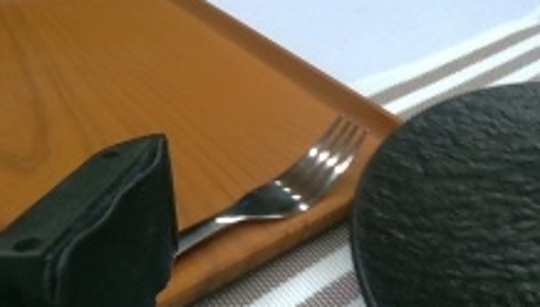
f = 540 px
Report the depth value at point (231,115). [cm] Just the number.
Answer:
29.4
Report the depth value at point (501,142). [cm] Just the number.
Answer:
23.3
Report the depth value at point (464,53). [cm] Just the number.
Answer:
33.8
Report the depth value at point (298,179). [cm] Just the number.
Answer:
24.3
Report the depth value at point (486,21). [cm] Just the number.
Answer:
37.7
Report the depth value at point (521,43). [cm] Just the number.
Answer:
34.3
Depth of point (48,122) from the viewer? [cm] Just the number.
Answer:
30.1
